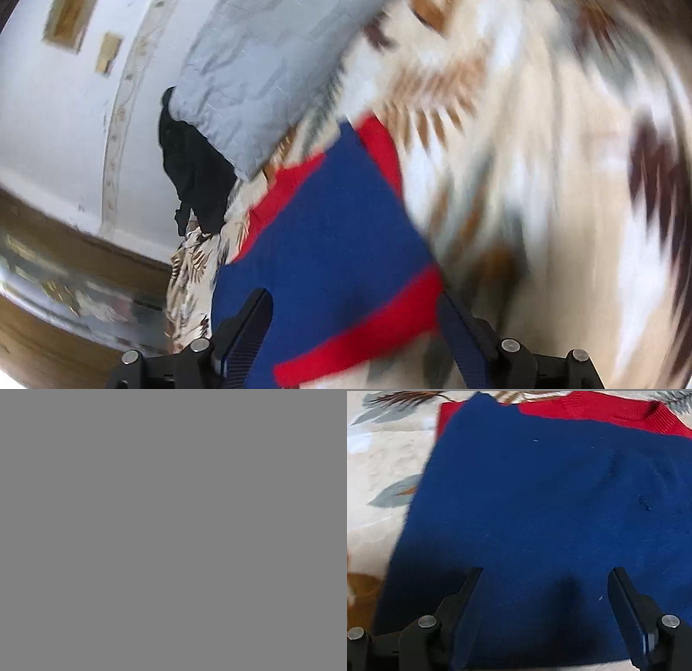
distance camera to pixel x=369, y=396: 0.278 m
camera-to-pixel x=356, y=449 distance: 0.216 m
distance from camera to pixel x=364, y=648: 0.074 m
farthest of pixel x=690, y=555 and pixel x=382, y=459: pixel x=382, y=459
